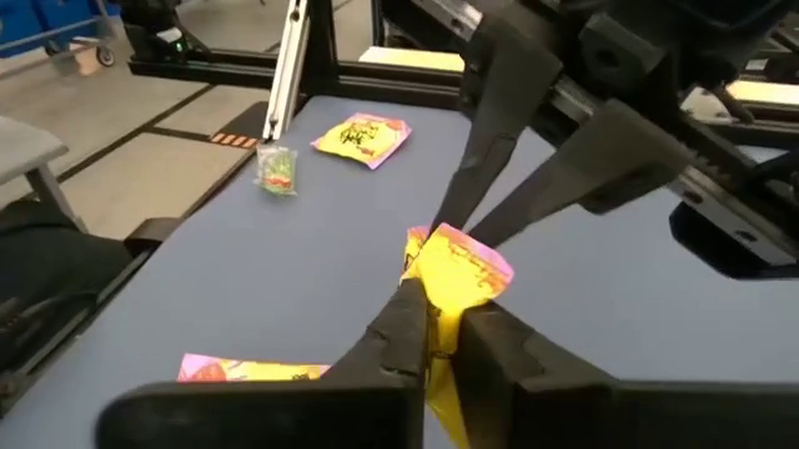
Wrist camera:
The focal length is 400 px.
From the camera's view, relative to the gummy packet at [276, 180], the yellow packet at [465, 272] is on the right.
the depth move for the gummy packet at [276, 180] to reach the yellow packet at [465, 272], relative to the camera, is closer
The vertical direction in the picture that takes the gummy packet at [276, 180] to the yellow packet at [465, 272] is down.
